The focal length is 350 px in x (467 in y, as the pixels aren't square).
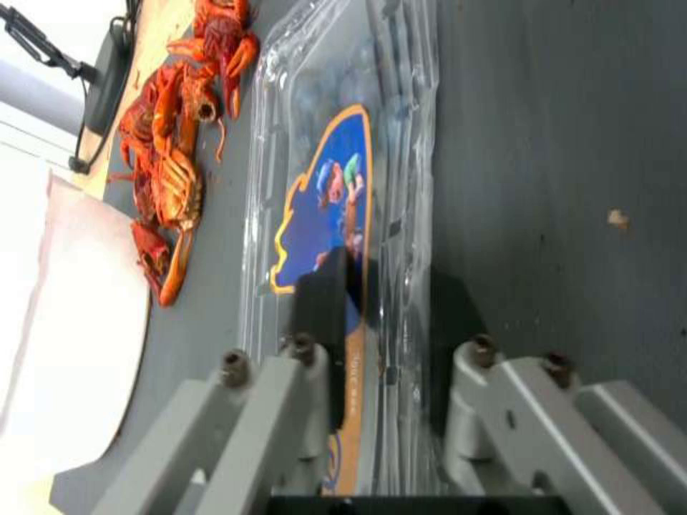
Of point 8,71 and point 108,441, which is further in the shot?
point 8,71

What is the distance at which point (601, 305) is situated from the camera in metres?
0.10

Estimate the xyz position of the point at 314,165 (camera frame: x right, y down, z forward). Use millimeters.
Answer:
(-15, -36, 173)

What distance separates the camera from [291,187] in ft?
0.61

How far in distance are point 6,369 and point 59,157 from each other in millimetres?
750

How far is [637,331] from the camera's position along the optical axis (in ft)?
0.31

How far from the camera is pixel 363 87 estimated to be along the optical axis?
6.43 inches

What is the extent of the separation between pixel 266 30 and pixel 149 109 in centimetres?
17.2

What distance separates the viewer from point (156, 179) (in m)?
0.29

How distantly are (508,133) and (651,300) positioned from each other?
6.1 cm

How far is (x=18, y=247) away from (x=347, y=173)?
0.25 meters

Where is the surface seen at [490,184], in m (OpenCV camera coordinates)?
(0.055, -0.022, 0.130)

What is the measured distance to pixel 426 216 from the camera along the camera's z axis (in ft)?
0.47

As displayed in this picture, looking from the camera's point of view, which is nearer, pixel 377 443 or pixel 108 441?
pixel 377 443

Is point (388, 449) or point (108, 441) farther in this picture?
point (108, 441)

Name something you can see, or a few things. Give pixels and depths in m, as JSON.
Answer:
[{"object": "lid", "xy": [337, 214], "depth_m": 0.154}]

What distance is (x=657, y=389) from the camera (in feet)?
0.30

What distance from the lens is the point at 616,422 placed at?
0.07 meters
